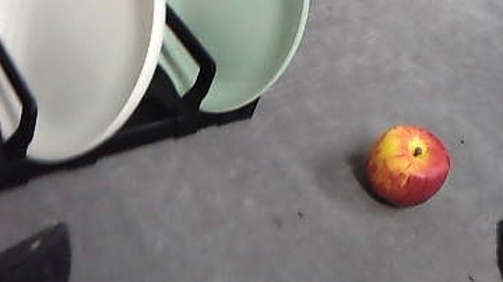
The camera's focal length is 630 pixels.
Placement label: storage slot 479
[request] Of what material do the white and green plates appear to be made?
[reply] Ceramic or hard plastic
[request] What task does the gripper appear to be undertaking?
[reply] Possibly picking up the apple
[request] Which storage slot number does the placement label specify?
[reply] The placement label specifies storage slot 479.
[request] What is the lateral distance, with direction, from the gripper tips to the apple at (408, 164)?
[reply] 110 millimeters right
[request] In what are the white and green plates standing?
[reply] In a black rack
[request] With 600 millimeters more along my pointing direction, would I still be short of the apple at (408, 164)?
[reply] no
